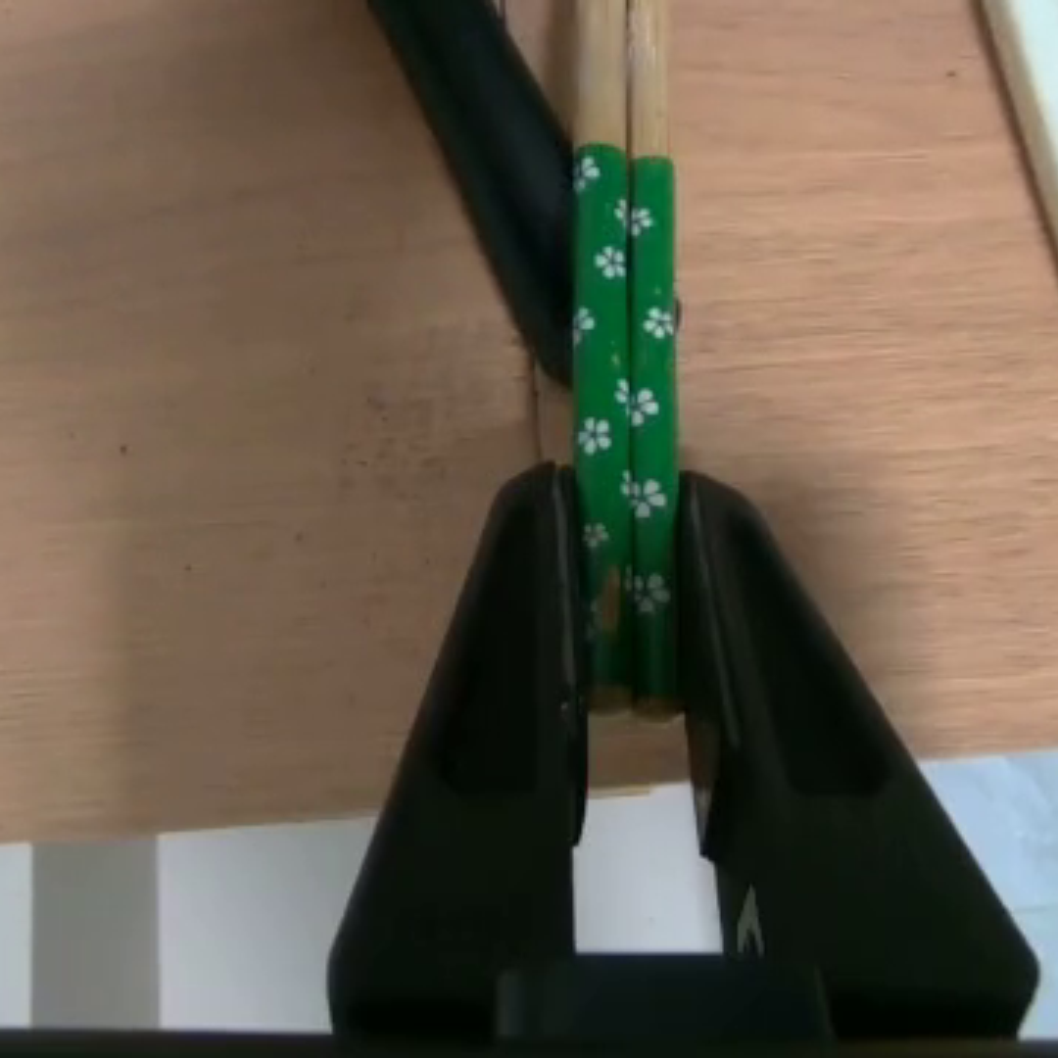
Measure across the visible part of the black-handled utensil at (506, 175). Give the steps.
Actual size ≈ 1.7 cm
Endpoints: (458, 197), (568, 148)
Apparent size = √((568 − 458)² + (197 − 148)²) = 120 px
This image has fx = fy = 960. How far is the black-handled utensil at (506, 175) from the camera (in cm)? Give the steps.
Distance from the camera = focal length × actual size / apparent size = 960 × 1.7 / 120 = 13.6 cm
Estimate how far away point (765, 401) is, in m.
0.135
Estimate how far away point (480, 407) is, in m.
0.133
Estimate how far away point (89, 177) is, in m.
0.137
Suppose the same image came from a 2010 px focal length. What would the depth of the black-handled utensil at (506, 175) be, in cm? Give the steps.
Distance from the camera = focal length × actual size / apparent size = 2010 × 1.7 / 120 = 28.5 cm
